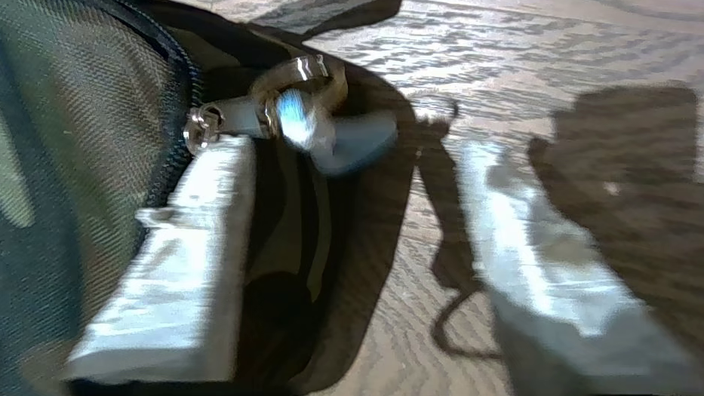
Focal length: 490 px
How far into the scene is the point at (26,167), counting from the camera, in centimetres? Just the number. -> 14.2
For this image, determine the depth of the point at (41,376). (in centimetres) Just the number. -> 16.8
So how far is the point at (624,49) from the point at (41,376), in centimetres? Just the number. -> 29.6
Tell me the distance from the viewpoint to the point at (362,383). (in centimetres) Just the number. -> 31.3
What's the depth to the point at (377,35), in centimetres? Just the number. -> 28.3
